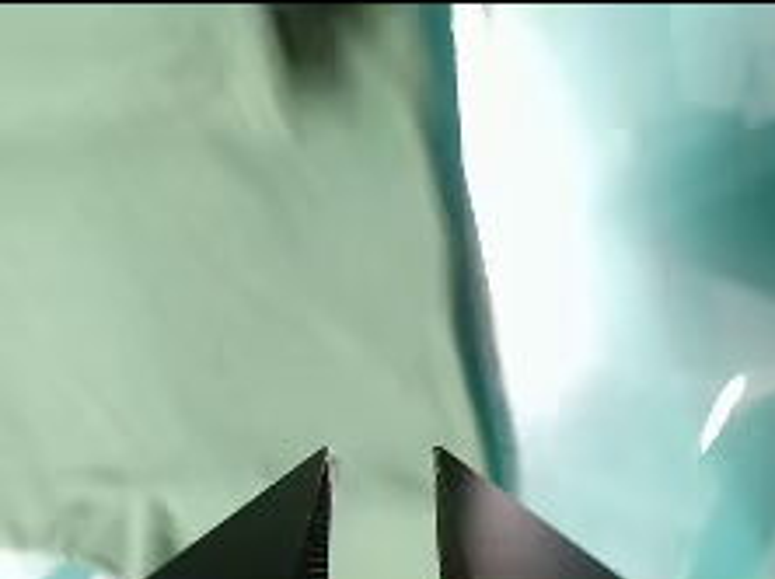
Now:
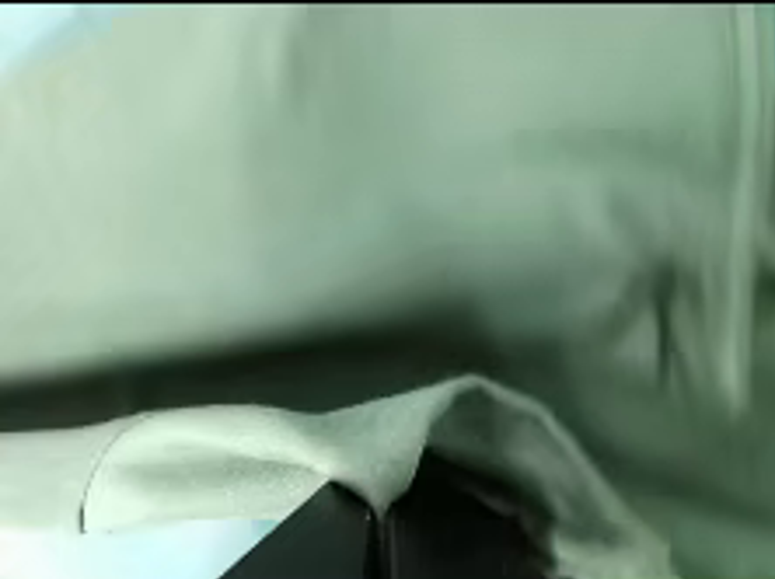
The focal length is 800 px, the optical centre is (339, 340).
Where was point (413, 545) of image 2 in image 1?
on the gripper
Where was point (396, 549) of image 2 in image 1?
on the gripper
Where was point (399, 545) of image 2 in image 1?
on the gripper
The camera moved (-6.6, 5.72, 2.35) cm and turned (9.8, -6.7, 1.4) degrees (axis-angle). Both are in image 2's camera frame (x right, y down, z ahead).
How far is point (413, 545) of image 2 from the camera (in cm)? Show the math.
In image 1: it moves with the camera, so can't triangulate
Depth by eye ≈ 11.9 cm
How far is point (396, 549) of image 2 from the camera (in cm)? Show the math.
In image 1: it moves with the camera, so can't triangulate
Depth by eye ≈ 12.3 cm
